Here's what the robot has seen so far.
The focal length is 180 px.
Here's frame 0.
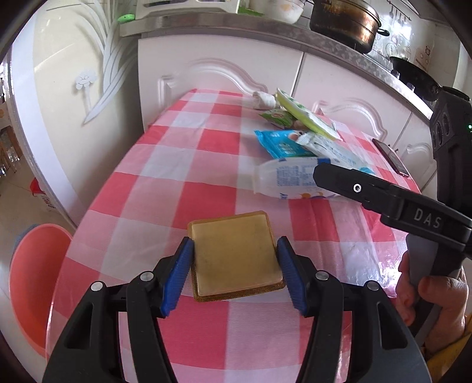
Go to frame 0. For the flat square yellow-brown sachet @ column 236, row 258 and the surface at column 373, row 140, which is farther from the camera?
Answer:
surface at column 373, row 140
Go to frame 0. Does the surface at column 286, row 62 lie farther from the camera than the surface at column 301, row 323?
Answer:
yes
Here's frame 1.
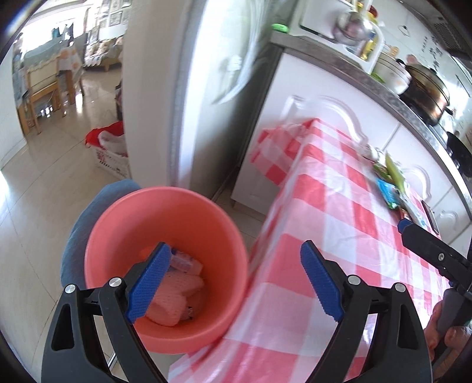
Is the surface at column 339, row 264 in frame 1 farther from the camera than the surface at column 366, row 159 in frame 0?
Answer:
no
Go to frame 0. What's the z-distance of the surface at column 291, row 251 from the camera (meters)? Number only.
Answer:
0.098
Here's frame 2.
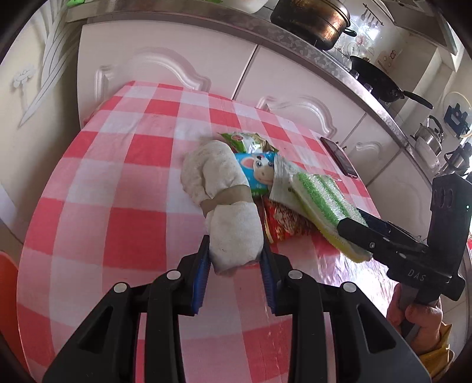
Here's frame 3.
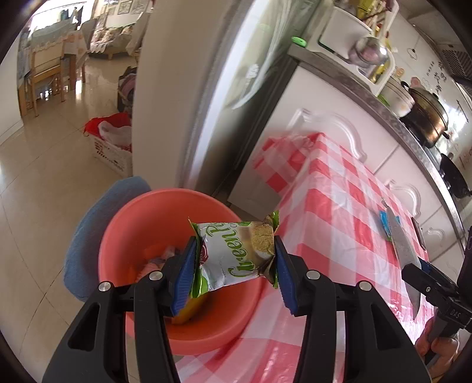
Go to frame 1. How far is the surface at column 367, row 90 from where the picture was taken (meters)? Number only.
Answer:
0.337
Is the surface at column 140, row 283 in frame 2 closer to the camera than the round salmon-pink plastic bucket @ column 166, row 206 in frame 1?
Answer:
yes
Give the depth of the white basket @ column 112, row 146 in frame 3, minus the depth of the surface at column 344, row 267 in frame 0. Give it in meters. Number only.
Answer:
0.569
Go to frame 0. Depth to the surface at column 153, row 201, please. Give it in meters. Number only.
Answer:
0.166
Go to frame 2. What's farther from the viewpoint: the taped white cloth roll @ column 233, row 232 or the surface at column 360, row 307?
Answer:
taped white cloth roll @ column 233, row 232
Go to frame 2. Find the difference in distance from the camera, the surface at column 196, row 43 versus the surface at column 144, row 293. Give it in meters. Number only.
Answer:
0.196
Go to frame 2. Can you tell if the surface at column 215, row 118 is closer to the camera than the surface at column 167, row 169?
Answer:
no
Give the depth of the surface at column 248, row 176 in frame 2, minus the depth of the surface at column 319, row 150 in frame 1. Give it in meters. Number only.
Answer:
-0.114
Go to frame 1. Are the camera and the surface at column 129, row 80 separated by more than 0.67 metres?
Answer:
no
